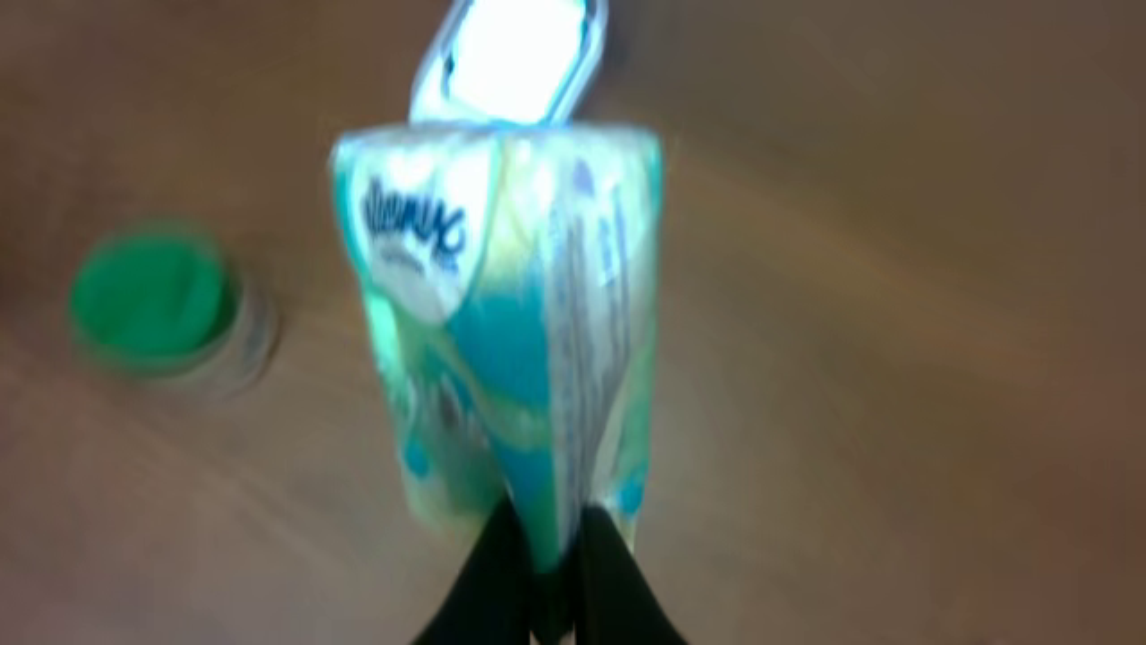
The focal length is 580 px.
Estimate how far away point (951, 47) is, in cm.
47.1
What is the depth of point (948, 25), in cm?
47.7
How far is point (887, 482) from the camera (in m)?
0.37
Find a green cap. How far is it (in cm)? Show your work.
Location: (153, 289)
Endpoints: (153, 233), (153, 371)
Size in the image = 371 - 233 = 138 px
Physical size ~ 6.5 cm
Distance from the camera = focal length * physical size / size in the image = 580 * 6.5 / 138 = 27.3 cm
